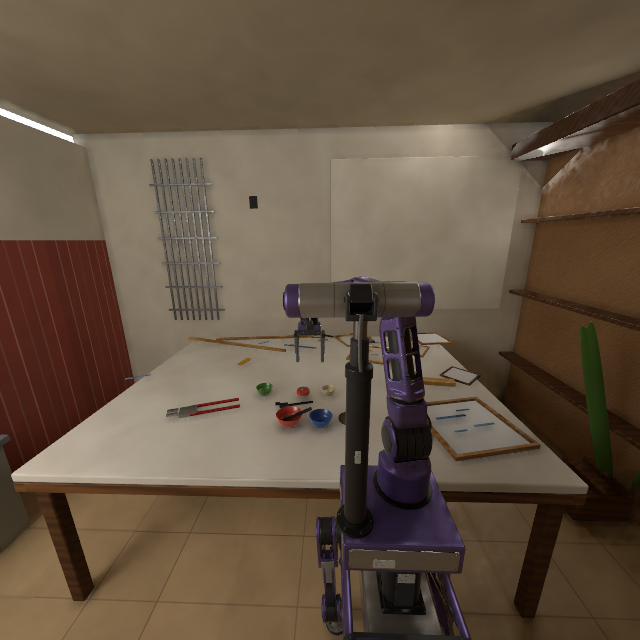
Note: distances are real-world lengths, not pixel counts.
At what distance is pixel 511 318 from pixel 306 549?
2.50 m

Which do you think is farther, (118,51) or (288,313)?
(118,51)

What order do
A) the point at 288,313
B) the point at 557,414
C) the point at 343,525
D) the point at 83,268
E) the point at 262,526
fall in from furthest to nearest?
the point at 83,268
the point at 557,414
the point at 262,526
the point at 343,525
the point at 288,313

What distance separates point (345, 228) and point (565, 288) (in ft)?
5.71

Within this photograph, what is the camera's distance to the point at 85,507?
177.1cm

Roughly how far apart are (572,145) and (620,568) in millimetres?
2479

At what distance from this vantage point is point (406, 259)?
2538 millimetres

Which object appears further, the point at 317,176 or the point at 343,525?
the point at 317,176

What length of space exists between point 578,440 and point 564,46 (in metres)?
2.34

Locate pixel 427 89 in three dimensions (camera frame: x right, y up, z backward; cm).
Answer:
(65.0, 139.3, -172.7)

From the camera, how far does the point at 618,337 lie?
5.703 ft

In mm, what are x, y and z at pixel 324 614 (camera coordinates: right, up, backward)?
(16, -1046, -1015)

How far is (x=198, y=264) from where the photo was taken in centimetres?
261.5

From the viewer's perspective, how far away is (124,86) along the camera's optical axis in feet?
5.44

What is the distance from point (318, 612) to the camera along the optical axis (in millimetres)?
1259

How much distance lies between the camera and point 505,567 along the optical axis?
142.4 cm

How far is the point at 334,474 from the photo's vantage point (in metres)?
1.05

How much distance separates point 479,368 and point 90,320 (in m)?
3.58

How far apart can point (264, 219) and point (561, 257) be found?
2.38 metres

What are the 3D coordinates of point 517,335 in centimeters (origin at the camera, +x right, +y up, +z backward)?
(185.1, -14.5, -267.9)

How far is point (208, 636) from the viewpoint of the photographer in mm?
1187

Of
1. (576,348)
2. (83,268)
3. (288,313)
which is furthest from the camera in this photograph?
(83,268)

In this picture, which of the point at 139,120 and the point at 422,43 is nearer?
the point at 422,43
